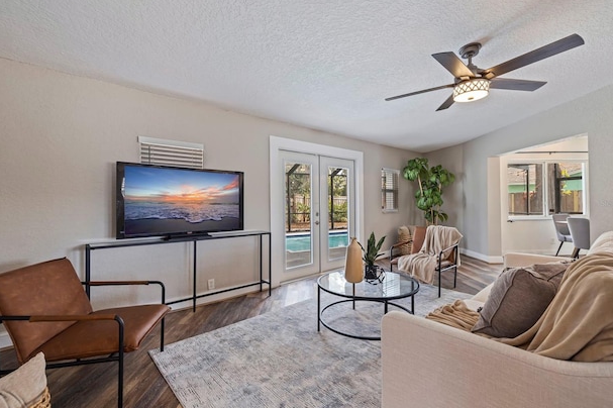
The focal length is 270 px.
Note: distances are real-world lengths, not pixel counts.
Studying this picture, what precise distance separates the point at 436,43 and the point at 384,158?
3.71 m

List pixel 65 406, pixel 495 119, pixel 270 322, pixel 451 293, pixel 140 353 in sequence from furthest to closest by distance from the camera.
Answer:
pixel 495 119 → pixel 451 293 → pixel 270 322 → pixel 140 353 → pixel 65 406

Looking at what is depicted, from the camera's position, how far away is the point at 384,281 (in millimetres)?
2700

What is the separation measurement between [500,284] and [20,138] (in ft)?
12.1

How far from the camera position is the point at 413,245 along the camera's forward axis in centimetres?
413

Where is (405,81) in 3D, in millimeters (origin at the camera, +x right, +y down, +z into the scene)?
(1010, -1247, 2715)

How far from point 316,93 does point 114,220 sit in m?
2.51

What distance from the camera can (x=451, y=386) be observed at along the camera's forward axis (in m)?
1.01

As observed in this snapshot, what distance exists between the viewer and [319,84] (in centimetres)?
280

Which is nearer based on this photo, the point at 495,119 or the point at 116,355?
the point at 116,355

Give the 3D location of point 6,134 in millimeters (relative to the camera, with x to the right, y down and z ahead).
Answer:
(-2538, -586, 2351)

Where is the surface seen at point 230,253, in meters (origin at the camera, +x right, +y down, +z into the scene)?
(-0.98, 0.65, 3.56)

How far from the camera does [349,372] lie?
1892 millimetres

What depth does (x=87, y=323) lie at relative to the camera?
6.22 ft

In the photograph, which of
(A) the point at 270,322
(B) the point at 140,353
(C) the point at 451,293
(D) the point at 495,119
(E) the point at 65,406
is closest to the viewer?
(E) the point at 65,406

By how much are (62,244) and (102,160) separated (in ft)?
2.86

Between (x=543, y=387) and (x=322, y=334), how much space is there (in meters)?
1.82

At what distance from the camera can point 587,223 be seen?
379 cm

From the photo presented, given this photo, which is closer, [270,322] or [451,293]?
[270,322]

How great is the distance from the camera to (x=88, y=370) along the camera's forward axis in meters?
2.04

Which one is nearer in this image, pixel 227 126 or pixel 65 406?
pixel 65 406

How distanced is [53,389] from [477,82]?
368cm

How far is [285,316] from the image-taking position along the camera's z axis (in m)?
2.84
